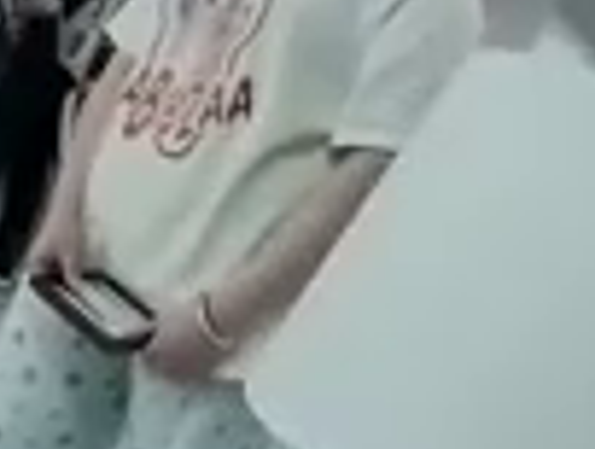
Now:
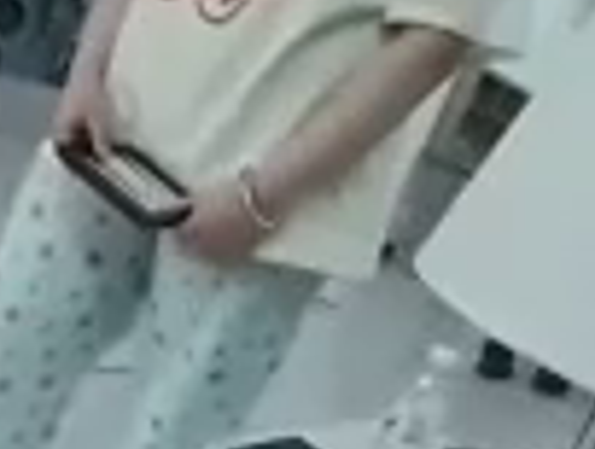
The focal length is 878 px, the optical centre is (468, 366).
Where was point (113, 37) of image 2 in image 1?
[86, 171]
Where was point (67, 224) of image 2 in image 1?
[46, 348]
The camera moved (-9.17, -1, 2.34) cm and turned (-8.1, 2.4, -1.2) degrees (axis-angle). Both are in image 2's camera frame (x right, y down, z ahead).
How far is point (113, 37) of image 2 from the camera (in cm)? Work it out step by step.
Same point in image 1: (86, 171)
Lens distortion: too large to triangulate
Estimated depth ≈ 93.7 cm
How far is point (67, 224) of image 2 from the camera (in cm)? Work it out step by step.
Same point in image 1: (46, 348)
Lens distortion: too large to triangulate
Estimated depth ≈ 96.4 cm
